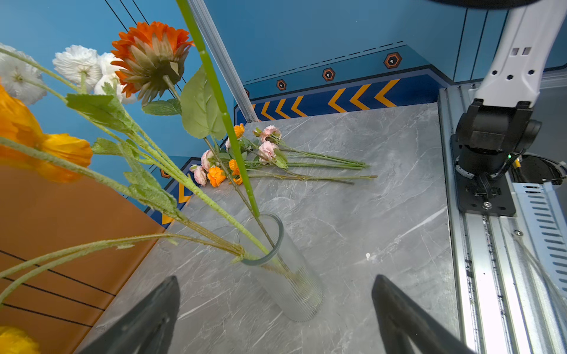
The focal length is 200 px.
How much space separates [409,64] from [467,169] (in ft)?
1.187

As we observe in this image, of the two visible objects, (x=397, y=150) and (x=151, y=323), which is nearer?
(x=151, y=323)

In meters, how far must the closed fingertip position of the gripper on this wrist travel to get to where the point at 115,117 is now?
0.206

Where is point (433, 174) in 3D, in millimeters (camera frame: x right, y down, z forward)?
(339, 3, 427)

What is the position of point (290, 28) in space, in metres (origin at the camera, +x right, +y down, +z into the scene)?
(0.047, -0.450, 0.660)

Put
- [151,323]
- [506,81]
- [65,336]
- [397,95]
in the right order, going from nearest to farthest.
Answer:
[151,323], [506,81], [65,336], [397,95]

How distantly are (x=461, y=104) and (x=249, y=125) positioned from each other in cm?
73.4

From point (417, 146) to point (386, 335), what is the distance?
1.710 ft

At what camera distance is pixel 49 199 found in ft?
1.489

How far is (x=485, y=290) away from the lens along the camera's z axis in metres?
0.287

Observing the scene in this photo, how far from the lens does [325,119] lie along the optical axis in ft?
2.352

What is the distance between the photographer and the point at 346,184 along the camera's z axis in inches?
19.51

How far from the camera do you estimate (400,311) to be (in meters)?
0.076

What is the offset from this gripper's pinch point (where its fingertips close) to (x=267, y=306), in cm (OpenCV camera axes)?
(-1.6, 18.7, 28.6)

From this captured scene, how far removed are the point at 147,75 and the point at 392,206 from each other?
469 millimetres

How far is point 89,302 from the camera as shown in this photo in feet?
1.708

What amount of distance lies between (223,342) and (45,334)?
448mm

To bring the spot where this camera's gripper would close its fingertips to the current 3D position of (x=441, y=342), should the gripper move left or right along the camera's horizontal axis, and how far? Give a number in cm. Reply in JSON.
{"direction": "right", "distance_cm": 5.0}

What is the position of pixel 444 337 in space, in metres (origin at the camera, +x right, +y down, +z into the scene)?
(0.051, 0.047, 0.060)

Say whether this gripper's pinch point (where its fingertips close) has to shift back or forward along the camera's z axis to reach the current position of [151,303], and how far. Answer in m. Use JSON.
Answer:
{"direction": "back", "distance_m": 0.020}

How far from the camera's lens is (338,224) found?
434 mm

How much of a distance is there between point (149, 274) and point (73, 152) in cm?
50.1

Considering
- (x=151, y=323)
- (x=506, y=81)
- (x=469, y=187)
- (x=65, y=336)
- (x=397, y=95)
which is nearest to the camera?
(x=151, y=323)

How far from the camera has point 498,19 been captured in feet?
1.508

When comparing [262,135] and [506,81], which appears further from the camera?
[262,135]

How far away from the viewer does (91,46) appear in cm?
49.8

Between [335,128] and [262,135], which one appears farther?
[262,135]
